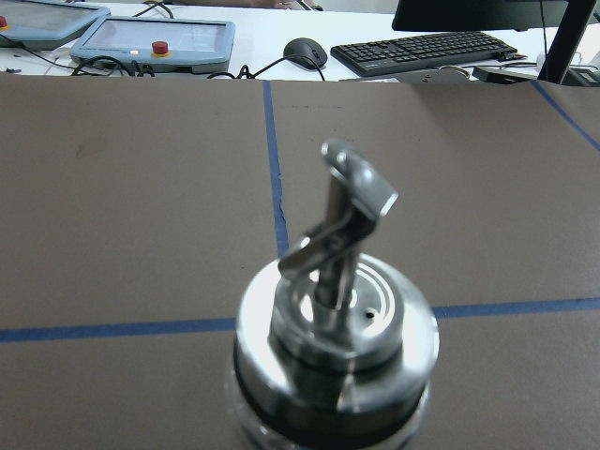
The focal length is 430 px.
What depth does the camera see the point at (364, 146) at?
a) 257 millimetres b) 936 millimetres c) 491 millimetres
c
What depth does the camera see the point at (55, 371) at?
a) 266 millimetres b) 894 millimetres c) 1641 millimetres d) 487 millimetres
a
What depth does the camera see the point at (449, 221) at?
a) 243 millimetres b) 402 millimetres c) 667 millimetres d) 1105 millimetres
b
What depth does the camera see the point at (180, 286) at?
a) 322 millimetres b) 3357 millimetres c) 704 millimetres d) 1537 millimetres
a
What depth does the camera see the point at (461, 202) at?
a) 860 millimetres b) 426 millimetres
b
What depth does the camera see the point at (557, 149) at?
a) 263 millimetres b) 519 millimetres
b
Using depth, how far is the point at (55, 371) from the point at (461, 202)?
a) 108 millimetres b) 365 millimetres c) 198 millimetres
b
